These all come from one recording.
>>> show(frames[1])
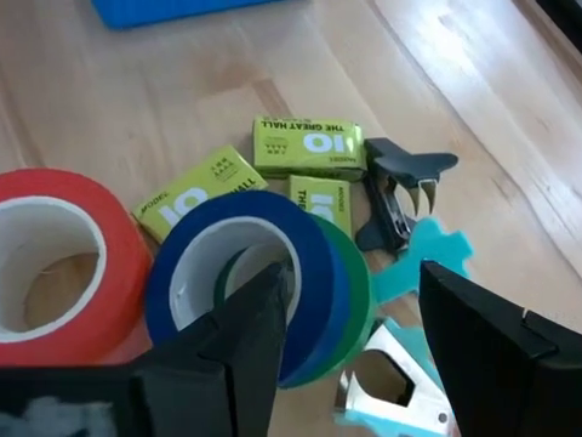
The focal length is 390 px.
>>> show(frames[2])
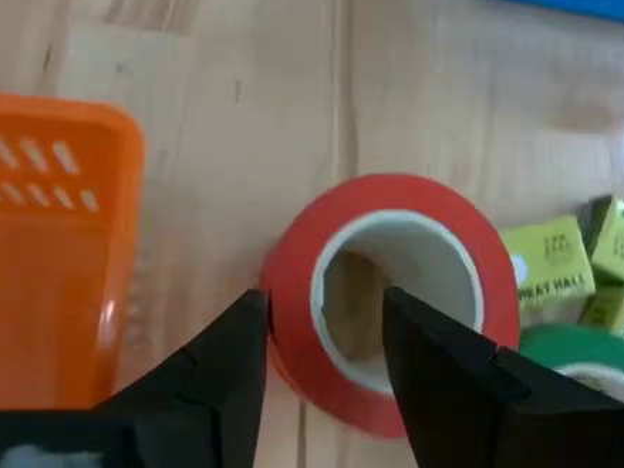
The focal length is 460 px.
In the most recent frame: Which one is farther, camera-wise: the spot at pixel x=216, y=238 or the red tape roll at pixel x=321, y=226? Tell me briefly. Probably the spot at pixel x=216, y=238.
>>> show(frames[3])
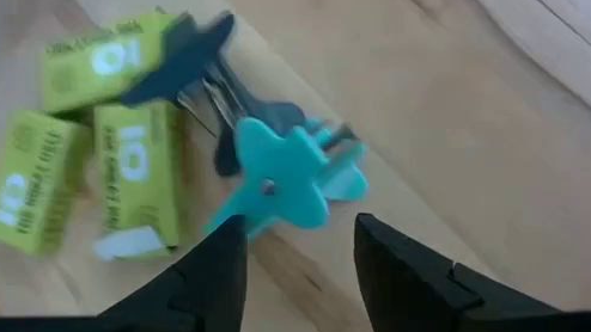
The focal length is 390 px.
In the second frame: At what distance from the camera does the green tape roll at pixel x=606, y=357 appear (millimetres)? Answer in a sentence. The camera is 143mm from the green tape roll at pixel x=606, y=357.
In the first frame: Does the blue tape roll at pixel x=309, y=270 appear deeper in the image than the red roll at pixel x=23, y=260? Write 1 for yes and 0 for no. 0
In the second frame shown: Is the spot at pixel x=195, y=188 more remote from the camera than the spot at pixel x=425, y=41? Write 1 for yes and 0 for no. 0
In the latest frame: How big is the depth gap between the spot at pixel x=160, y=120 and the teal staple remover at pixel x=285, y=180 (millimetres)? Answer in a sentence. The spot at pixel x=160, y=120 sits 34mm further back.
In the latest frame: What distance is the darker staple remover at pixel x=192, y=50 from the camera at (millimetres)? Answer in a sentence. That's 98mm.
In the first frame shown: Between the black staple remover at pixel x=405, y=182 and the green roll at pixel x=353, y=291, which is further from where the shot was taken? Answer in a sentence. The black staple remover, it's more distant.
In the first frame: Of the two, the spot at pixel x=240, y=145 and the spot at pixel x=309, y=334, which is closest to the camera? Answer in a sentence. The spot at pixel x=309, y=334 is nearer the lens.
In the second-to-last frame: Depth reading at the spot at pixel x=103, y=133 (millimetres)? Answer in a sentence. Its depth is about 97mm.
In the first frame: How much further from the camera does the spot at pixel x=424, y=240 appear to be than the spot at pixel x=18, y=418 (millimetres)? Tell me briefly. 123mm more distance.
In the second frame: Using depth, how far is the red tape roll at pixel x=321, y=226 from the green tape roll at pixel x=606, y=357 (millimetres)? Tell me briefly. Around 102mm.
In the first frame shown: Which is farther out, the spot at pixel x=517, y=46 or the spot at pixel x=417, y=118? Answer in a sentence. That would be the spot at pixel x=517, y=46.
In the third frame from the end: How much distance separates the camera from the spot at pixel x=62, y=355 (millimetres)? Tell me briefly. Roughly 112mm.
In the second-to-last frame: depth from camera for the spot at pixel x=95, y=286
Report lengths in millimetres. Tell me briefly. Close to 141mm.
